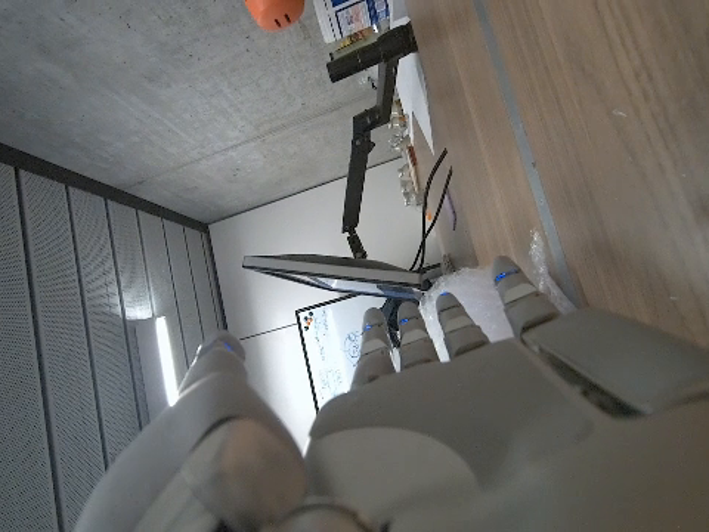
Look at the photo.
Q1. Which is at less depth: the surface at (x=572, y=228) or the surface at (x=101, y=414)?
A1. surface at (x=572, y=228)

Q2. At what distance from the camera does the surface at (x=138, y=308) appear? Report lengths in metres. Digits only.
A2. 1.74

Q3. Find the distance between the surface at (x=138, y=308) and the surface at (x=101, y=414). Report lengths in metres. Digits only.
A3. 0.52

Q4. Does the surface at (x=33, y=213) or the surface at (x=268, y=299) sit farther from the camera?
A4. surface at (x=268, y=299)

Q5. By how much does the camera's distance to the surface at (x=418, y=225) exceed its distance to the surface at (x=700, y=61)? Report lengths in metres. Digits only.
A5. 2.16

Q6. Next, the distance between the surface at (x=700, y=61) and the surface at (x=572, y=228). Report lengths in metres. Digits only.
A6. 0.12

